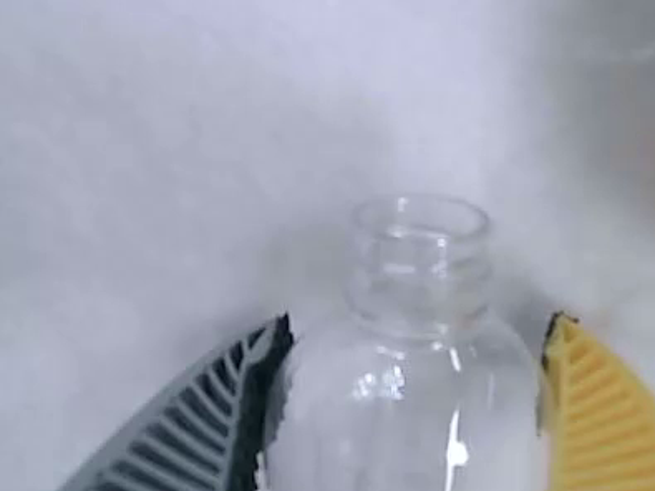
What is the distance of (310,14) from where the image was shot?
10.8 cm

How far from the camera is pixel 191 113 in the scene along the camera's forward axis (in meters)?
0.115

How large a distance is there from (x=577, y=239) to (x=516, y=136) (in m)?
0.020

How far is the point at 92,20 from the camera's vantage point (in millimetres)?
111

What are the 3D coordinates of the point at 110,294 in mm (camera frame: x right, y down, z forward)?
(-36, 8, 127)

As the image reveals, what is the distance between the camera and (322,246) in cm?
12.1

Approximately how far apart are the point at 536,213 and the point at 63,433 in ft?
0.298

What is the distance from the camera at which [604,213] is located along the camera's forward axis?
0.377 feet

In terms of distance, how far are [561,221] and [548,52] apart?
0.086 feet

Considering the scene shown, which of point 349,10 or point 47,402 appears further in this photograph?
point 47,402

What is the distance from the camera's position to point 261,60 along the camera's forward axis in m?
0.111

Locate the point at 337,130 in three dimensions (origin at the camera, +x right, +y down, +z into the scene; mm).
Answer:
(2, -18, 113)

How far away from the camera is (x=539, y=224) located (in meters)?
0.116

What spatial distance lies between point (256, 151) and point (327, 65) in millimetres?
17

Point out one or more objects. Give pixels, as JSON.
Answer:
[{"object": "clear bottle", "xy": [403, 440]}]

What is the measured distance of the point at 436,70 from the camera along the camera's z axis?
0.109 meters
